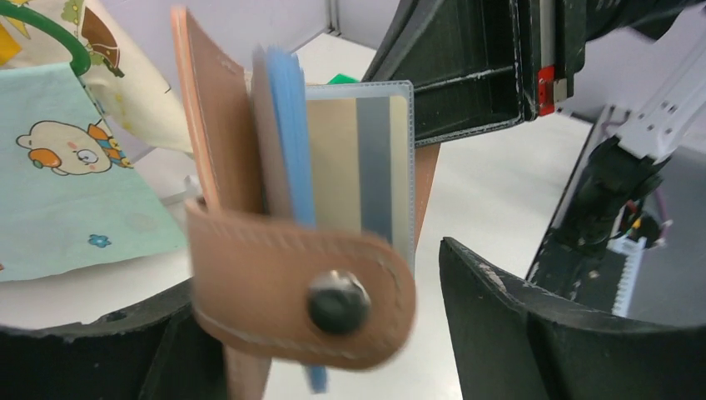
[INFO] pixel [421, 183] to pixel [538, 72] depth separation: 36 millimeters
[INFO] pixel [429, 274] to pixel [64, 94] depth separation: 225 millimeters
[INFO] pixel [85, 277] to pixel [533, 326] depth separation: 472 millimeters
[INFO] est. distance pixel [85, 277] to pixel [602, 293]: 759 millimeters
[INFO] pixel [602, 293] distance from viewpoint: 503 millimeters
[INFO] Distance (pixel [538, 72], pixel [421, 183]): 69 millimeters
